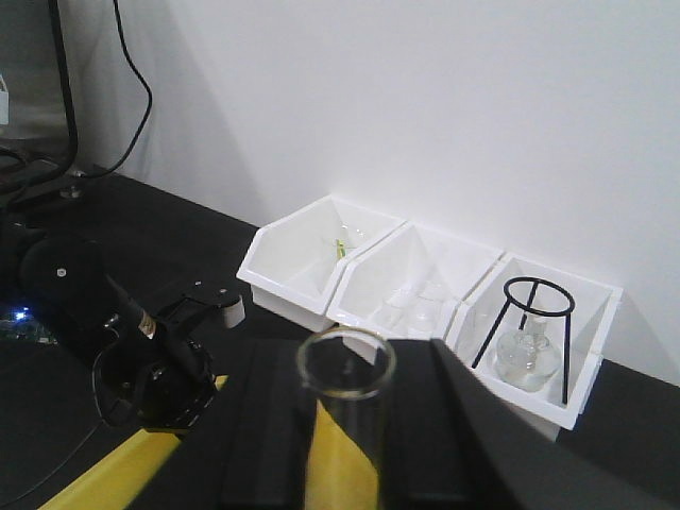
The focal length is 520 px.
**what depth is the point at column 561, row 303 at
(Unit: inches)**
approx. 25.4 inches

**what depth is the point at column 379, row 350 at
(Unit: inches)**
approx. 4.4 inches

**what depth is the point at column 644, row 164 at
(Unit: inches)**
approx. 25.0 inches

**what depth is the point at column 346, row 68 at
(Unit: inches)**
approx. 31.9 inches

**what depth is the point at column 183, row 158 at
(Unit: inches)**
approx. 43.0 inches

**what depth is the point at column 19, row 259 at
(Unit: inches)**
approx. 13.2 inches

